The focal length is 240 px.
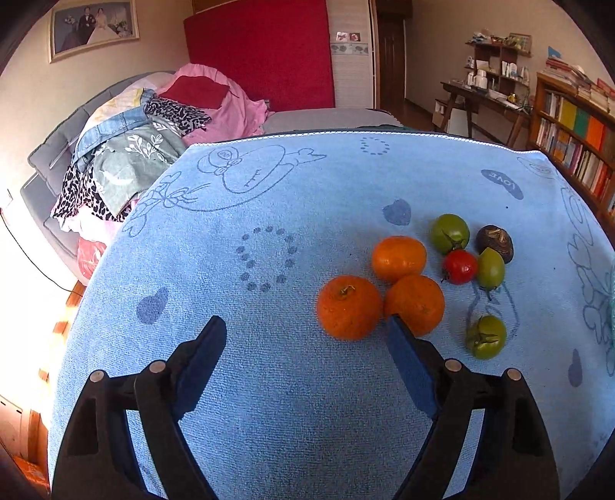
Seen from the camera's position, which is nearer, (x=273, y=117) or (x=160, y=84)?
(x=160, y=84)

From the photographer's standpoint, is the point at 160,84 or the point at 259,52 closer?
the point at 160,84

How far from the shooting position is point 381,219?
0.21 metres

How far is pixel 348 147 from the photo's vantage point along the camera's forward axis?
0.32 metres

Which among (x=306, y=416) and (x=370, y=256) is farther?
(x=370, y=256)

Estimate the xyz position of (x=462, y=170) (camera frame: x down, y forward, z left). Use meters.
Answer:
(-0.119, 0.269, -0.224)

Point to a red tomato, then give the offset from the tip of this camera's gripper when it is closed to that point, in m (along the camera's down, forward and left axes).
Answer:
[459,266], offset (-0.025, 0.017, -0.114)

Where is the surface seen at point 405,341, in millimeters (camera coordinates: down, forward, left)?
(36, 86, -41)

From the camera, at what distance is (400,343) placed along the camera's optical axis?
9.0 cm

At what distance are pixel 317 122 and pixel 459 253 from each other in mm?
1658

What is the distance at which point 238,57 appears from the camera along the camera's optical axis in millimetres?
2036

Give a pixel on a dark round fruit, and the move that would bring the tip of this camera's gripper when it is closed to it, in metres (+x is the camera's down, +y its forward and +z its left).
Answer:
[494,239], offset (-0.048, 0.028, -0.166)

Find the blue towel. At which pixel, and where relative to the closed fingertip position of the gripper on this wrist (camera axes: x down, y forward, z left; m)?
(268, 384), offset (0.042, -0.007, 0.021)

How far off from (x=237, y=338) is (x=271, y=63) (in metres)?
3.02

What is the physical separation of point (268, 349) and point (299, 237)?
97 mm

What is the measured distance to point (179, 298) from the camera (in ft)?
0.54

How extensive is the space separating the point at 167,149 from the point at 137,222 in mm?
648

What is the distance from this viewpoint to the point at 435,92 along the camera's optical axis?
2.67 meters

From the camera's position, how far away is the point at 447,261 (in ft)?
0.51

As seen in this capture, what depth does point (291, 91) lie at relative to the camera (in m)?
2.33
